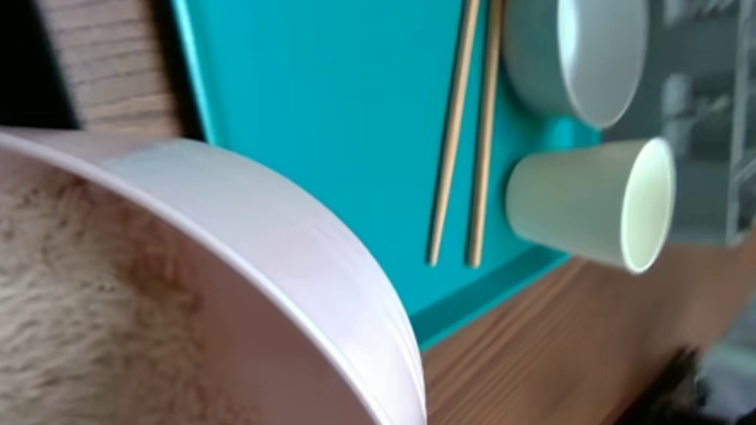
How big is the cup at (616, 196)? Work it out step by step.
True size ≈ 10.0 cm
Edge pixels: (518, 164), (671, 214)
Apparent size = √((671 − 518)² + (214 − 164)²) = 161 px
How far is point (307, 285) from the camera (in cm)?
7.6
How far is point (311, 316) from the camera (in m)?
0.07
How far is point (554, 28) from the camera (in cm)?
29.3
